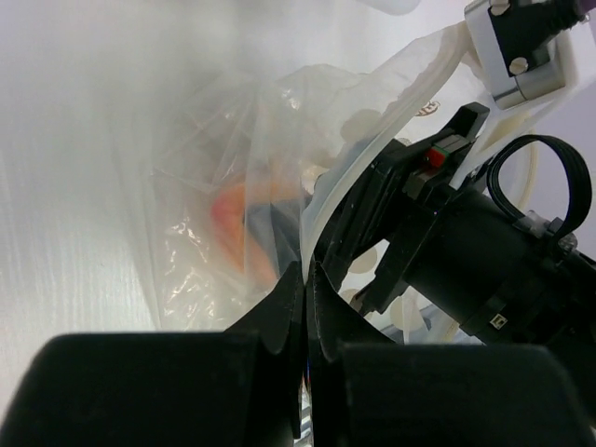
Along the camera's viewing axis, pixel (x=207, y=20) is 250 millimetres out.
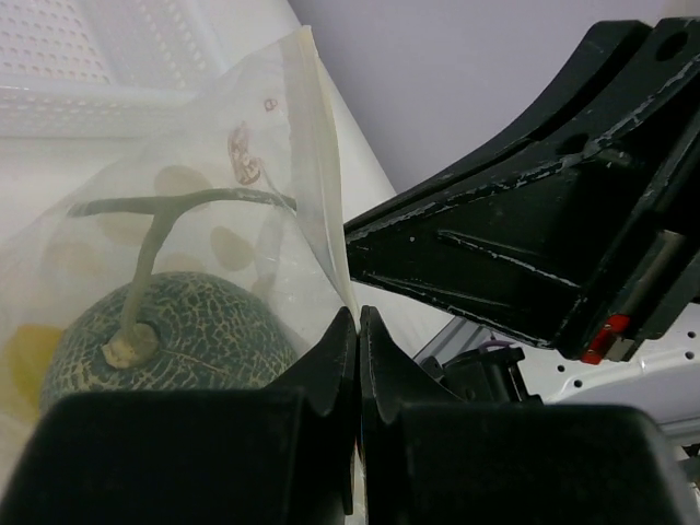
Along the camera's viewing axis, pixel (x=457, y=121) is 677 millimetres out.
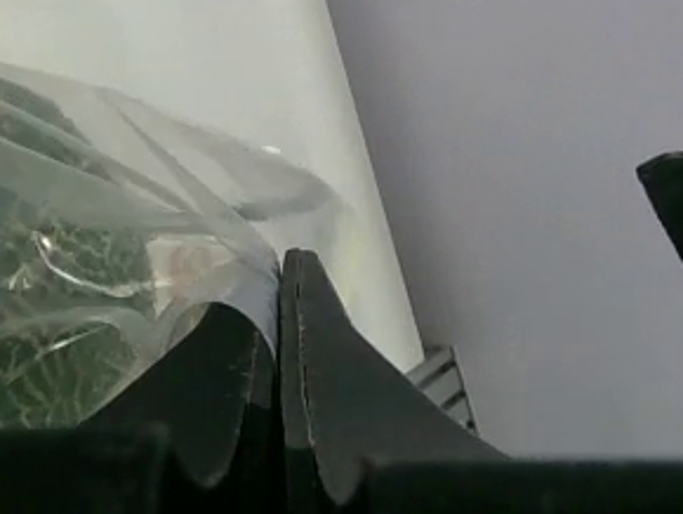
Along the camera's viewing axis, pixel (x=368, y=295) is 783 millimetres out.
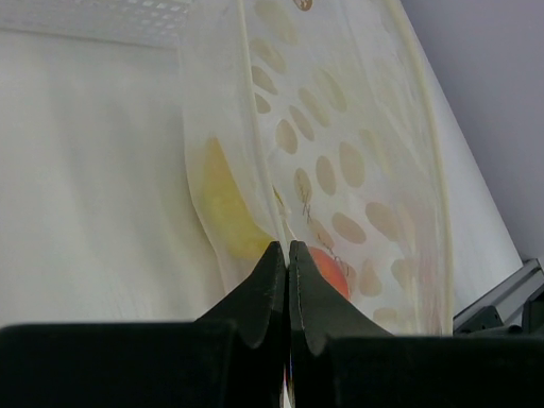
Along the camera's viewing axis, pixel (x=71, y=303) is 259 millimetres out.
